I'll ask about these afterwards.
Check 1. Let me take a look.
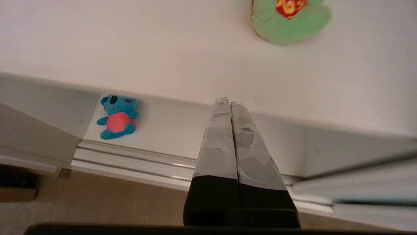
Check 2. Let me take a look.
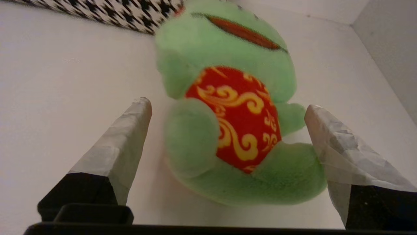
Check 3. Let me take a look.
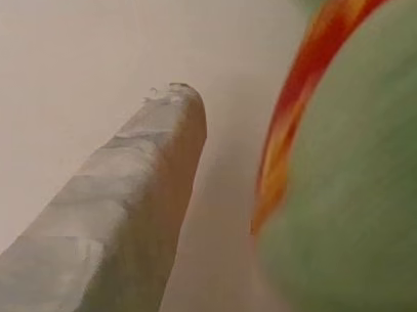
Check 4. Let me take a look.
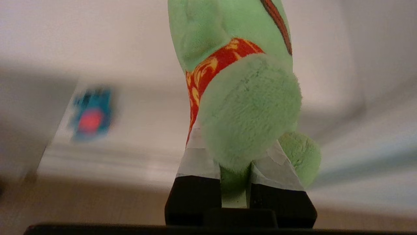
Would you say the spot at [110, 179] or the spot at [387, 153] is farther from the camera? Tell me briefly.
That's the spot at [110, 179].

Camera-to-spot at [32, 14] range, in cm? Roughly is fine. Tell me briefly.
I'd say 38 centimeters.

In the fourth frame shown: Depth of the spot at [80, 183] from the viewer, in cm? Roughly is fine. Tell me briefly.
I'd estimate 75 centimeters.

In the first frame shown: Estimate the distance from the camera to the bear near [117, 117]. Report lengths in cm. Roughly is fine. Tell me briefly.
Around 69 centimeters.

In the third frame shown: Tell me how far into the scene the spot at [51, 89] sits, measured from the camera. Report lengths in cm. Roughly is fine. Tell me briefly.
Depth: 19 centimeters.

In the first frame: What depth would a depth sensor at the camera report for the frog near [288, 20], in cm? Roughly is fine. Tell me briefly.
Roughly 28 centimeters from the viewpoint.

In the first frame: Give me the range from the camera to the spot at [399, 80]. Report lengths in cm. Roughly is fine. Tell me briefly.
Maybe 31 centimeters.

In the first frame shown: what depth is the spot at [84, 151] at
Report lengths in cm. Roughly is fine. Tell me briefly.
The spot at [84, 151] sits about 73 centimeters away.

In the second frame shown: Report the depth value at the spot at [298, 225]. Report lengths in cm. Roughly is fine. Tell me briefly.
17 centimeters, roughly.

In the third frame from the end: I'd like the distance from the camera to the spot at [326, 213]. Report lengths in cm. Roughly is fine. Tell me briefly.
It's roughly 18 centimeters from the lens.

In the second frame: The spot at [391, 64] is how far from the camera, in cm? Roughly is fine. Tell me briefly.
Estimated at 33 centimeters.

